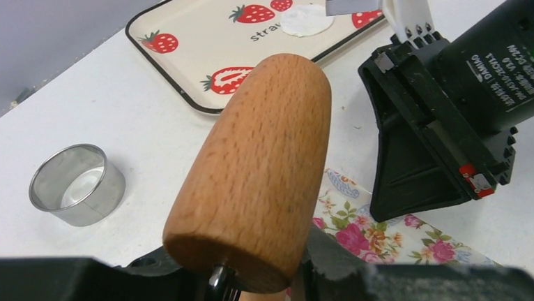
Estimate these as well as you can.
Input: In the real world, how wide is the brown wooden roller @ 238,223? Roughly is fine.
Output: 32 millimetres
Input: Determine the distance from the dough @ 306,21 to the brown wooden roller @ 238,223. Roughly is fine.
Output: 393 millimetres
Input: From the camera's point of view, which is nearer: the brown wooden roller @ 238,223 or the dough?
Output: the brown wooden roller
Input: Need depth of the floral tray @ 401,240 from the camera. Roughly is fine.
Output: 231 millimetres
